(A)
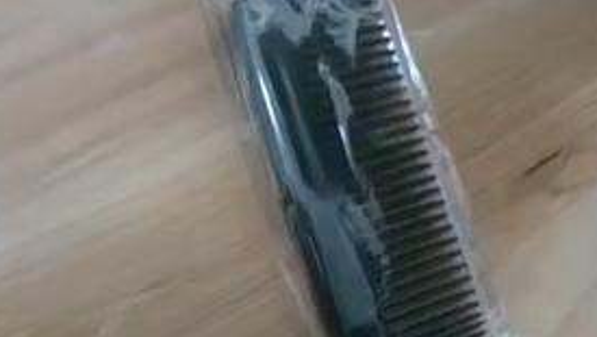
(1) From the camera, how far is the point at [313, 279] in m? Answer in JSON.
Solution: {"result_m": 0.110}
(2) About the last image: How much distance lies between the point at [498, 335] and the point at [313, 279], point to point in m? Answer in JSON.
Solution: {"result_m": 0.036}
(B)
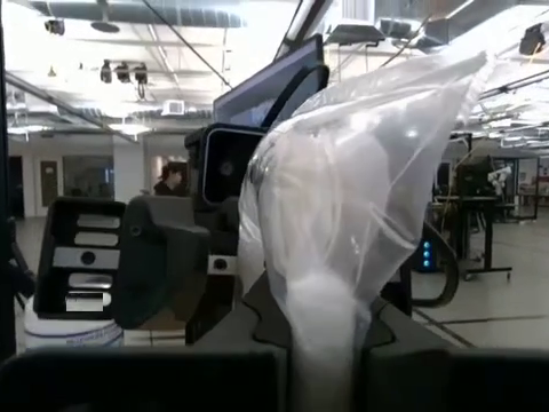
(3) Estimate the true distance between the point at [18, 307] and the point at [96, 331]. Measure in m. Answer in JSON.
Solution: {"result_m": 0.184}
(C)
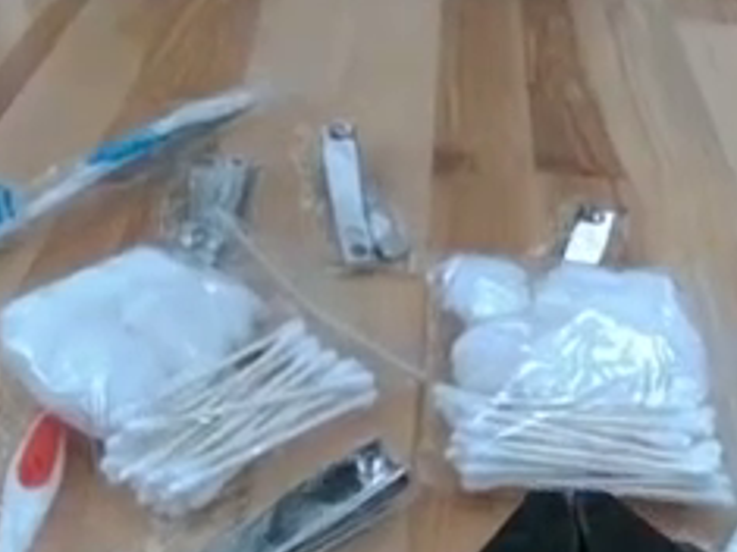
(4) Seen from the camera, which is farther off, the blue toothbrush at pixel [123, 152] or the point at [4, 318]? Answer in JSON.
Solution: {"result": "blue toothbrush at pixel [123, 152]"}
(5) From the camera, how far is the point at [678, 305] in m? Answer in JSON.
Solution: {"result_m": 0.314}
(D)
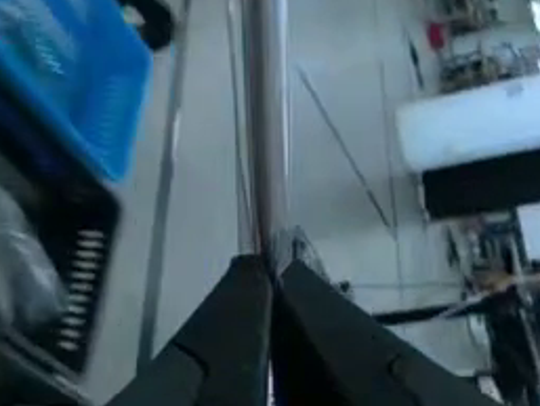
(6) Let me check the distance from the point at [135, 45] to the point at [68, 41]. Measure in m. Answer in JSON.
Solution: {"result_m": 0.045}
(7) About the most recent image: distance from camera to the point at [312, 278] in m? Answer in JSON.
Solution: {"result_m": 0.096}
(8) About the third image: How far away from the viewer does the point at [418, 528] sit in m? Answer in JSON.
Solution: {"result_m": 0.271}
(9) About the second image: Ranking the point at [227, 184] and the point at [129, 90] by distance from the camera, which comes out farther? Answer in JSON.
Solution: {"result": "point at [129, 90]"}
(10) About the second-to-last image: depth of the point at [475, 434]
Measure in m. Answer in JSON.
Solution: {"result_m": 0.282}
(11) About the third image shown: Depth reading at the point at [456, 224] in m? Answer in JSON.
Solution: {"result_m": 0.393}
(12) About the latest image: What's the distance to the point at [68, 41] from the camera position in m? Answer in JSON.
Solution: {"result_m": 0.440}
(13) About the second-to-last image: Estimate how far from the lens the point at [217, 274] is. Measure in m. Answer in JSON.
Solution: {"result_m": 0.327}
